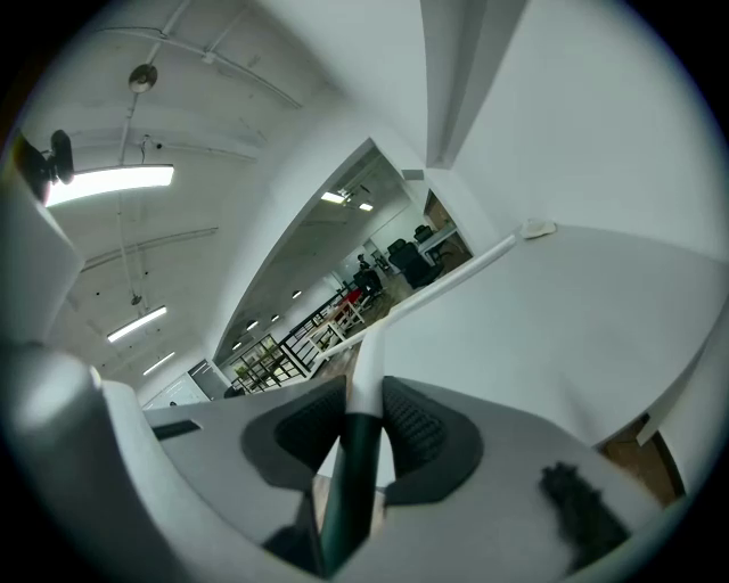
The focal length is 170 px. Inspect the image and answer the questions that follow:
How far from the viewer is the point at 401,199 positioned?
4936mm

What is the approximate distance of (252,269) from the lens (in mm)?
2474

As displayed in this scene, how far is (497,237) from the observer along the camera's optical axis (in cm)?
129.4

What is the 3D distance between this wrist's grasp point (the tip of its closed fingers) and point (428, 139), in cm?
132.4

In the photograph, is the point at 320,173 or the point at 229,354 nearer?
the point at 320,173

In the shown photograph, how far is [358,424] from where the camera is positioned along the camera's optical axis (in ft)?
0.288

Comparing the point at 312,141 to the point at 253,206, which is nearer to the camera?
the point at 312,141

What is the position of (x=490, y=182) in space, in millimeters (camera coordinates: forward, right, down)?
(839, 791, -687)

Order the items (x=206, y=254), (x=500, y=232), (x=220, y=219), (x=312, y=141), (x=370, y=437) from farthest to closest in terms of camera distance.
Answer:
(x=206, y=254) → (x=220, y=219) → (x=312, y=141) → (x=500, y=232) → (x=370, y=437)

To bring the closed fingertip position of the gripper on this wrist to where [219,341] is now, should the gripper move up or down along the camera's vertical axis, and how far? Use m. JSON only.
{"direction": "down", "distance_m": 1.367}

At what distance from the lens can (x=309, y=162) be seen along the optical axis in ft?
5.432

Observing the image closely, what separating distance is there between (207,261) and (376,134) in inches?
149.40

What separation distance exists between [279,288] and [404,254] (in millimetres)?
3855

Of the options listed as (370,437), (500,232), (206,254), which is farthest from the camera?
(206,254)

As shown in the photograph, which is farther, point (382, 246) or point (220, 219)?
point (382, 246)

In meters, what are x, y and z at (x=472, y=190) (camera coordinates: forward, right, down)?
(1.174, 0.886, -0.835)

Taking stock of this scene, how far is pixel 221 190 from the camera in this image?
1948 millimetres

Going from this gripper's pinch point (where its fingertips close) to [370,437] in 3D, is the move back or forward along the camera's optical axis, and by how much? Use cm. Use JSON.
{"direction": "back", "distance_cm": 2.4}

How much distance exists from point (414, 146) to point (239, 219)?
102.77 inches

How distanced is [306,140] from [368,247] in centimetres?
407.3

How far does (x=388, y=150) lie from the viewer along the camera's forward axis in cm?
140.0

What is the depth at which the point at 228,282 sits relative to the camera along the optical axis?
2819 millimetres

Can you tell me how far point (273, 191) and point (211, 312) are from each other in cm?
364.8

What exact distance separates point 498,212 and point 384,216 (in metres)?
4.655

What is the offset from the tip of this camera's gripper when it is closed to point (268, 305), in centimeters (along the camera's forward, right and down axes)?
(469.1, -295.3, 39.9)

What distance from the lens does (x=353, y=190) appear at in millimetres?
3910

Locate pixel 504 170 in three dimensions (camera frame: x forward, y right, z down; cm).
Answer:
(62.8, 71.1, -62.2)
